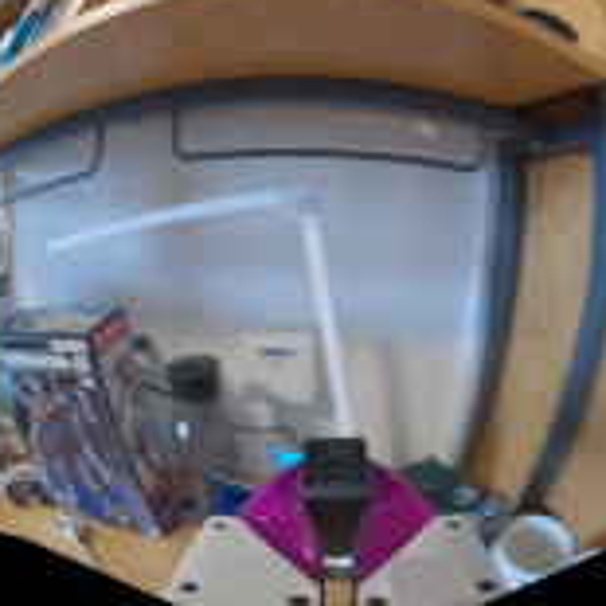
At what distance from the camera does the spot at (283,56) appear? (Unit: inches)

Around 8.7 in.

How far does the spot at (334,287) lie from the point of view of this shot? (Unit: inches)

Around 17.4 in.

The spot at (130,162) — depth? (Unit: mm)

Around 397 mm.

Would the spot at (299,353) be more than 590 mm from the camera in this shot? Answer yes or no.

No.

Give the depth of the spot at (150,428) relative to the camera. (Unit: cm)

Around 37.1 cm.

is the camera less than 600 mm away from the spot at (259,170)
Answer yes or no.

Yes.

